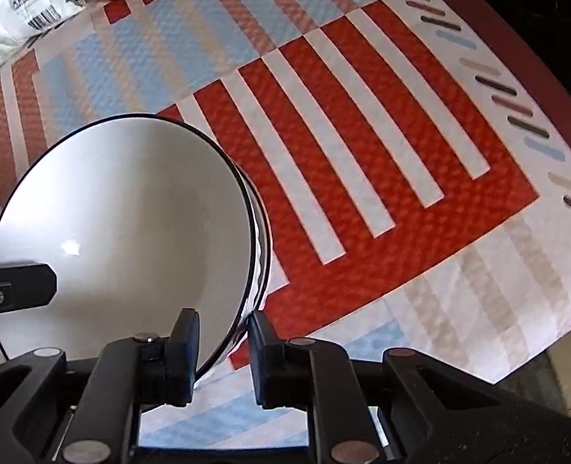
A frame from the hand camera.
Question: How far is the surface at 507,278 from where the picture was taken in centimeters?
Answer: Roughly 22.0 cm

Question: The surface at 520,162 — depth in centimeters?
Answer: Roughly 23.6 cm

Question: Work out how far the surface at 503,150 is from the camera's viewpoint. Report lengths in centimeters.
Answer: Roughly 23.9 cm

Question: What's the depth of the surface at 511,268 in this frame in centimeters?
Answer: Roughly 22.1 cm

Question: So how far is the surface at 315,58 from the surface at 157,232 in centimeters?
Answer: Roughly 16.8 cm

